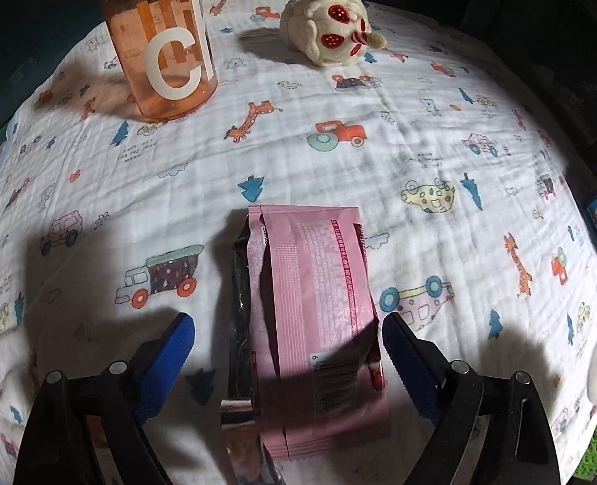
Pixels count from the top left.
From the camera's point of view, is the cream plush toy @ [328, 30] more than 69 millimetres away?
Yes.
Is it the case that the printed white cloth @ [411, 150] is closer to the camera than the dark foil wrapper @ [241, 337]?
No.
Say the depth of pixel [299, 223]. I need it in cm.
12.2 centimetres.
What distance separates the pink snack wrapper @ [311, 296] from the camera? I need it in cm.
10.6 centimetres.
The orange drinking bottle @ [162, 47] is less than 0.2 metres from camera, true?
Yes.
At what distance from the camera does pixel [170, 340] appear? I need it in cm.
8.6 centimetres.
